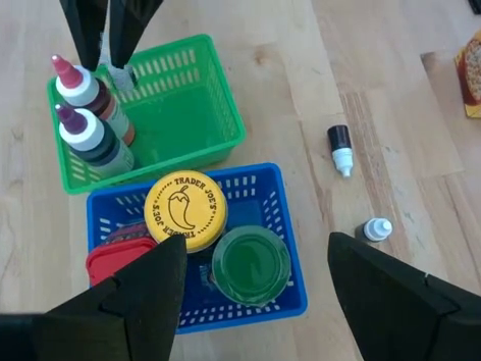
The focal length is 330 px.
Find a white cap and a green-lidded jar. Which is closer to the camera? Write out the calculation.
White cap: at (377, 229), depth ≈ 25.3 cm
Green-lidded jar: at (250, 255), depth ≈ 18.6 cm
Compare the depths: 18.6 < 25.3
Closer to the camera: green-lidded jar
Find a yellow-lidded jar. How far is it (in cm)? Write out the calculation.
Position in the image: (184, 202)
Edge pixels: (147, 195), (226, 223)
Apparent span = √((226 - 147)² + (223 - 195)²) = 84 px
True span ≈ 5.0 cm
Depth = focal length · true span / apparent span = 330 · 5.0 / 84 = 19.6 cm
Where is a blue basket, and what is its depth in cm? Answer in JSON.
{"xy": [250, 184], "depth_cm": 27.4}
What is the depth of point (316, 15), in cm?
36.2
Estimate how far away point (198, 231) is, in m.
0.190
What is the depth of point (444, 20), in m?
0.352
